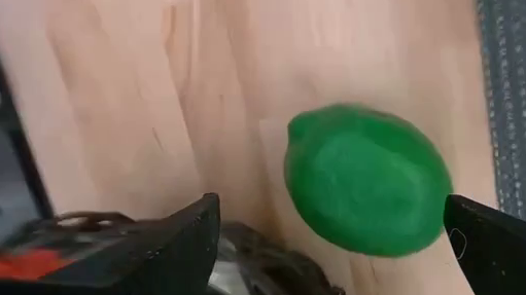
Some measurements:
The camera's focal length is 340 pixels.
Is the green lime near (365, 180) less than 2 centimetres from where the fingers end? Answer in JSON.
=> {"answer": false}
